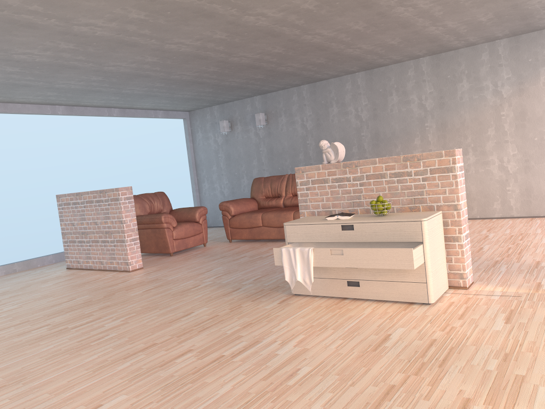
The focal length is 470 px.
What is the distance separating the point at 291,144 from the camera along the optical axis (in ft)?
28.1

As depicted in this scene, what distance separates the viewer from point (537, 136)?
634 cm

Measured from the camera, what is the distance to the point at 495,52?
6509mm

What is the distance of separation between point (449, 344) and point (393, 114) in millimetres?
5405

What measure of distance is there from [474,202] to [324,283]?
412 centimetres

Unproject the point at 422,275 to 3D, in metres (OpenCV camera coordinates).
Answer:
(1.04, 0.49, 3.27)

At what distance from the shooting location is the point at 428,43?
20.3 ft

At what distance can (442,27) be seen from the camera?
17.9 feet

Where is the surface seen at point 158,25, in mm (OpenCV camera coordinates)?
(-1030, -1618, 4278)

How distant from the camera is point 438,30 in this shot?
5588 mm

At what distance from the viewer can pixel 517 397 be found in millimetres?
1974

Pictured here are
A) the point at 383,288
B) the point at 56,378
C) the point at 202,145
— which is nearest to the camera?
the point at 56,378

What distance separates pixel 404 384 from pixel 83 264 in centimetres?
530

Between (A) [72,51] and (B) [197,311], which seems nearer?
(B) [197,311]

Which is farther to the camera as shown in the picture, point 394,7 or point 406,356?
point 394,7

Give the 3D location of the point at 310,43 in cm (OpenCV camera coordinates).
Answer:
(44, -188, 550)

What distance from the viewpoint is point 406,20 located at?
502cm

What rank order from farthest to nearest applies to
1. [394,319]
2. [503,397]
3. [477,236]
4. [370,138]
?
[370,138] → [477,236] → [394,319] → [503,397]

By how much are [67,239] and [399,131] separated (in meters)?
5.18

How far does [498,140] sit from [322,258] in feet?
14.5

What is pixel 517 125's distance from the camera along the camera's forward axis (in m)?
6.47

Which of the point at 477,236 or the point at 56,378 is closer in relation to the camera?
the point at 56,378

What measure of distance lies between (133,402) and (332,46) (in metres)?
4.71
